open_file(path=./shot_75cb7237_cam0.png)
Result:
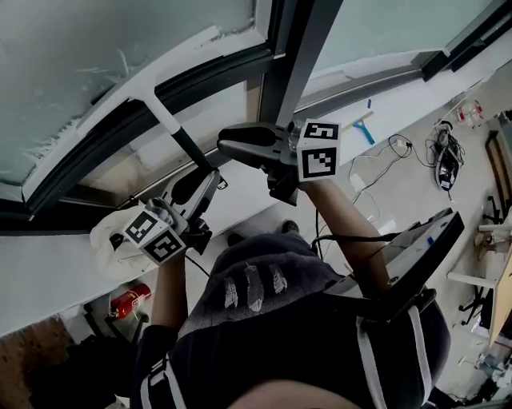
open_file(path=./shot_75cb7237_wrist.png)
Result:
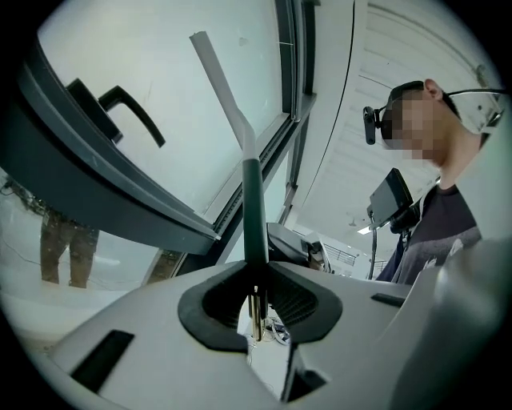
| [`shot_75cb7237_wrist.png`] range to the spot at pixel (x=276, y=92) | 49.0 cm |
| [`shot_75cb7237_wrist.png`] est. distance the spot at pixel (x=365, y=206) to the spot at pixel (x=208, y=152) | 301.5 cm |
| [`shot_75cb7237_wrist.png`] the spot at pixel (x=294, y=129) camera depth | 63.5 cm |
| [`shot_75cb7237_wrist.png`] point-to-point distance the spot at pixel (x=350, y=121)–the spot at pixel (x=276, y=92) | 130.4 cm |
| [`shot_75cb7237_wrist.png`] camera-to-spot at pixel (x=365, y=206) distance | 206.4 cm |
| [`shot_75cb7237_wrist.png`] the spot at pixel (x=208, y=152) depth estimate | 33.4 cm |
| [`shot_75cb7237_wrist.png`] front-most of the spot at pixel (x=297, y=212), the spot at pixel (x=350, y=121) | the spot at pixel (x=350, y=121) |
